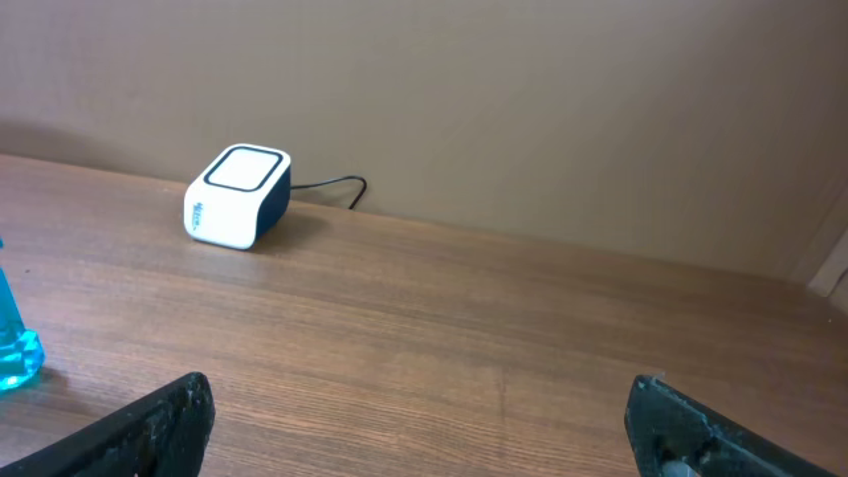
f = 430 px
end effector tip to the blue bottle distance: 0.328 m
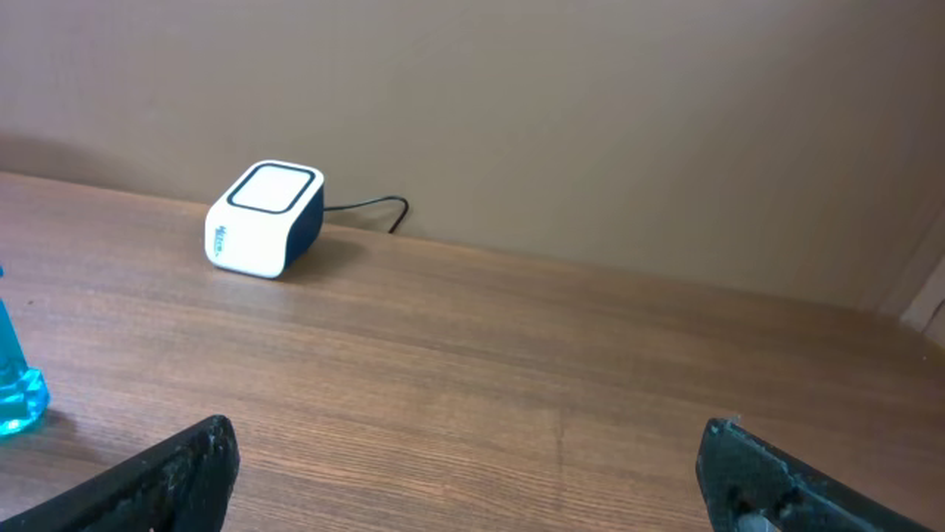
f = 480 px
end effector tip to the blue bottle distance: 0.328 m
